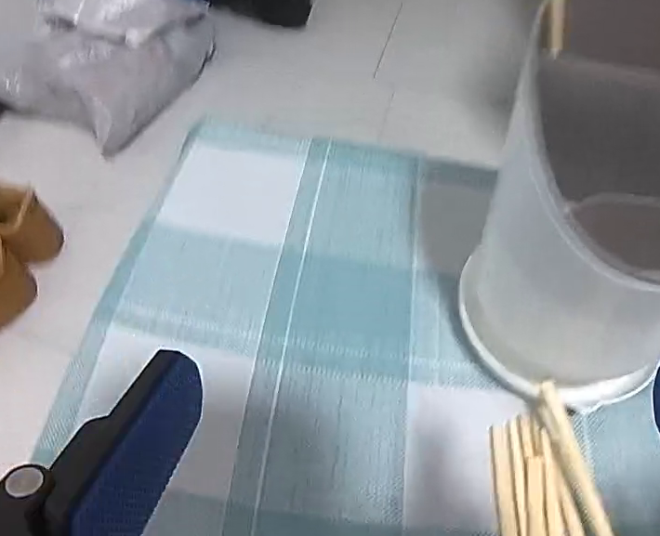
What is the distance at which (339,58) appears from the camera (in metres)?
1.221

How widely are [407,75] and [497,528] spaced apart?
1117 millimetres

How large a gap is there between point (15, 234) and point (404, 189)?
24.74 inches

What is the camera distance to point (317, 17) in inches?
52.87

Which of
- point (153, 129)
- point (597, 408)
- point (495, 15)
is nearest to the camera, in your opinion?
point (597, 408)

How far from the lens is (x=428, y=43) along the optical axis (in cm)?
130.8

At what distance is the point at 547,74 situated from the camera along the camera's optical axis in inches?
7.54

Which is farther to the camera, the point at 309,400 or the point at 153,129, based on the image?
the point at 153,129

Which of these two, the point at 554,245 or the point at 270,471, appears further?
the point at 270,471

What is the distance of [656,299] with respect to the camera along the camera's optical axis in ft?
0.596

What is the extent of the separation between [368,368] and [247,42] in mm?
1139

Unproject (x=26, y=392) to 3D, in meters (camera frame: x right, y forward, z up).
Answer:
(-0.406, 0.673, -0.171)

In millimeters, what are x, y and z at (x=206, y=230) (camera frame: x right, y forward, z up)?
(-68, 312, 19)

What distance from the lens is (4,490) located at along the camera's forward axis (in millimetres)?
72

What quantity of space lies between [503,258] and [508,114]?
1005mm

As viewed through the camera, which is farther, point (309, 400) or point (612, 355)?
point (309, 400)

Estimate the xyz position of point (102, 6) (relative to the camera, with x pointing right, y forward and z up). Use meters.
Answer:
(-0.476, 1.000, 0.502)

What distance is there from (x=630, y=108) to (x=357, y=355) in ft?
0.542

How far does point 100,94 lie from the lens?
0.894m

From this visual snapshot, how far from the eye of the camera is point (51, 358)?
0.711 m

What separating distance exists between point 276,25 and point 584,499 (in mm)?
1302

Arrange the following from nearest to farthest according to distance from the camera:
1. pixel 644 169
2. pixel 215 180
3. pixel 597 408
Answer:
pixel 644 169 < pixel 597 408 < pixel 215 180

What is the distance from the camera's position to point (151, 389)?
10.0 centimetres
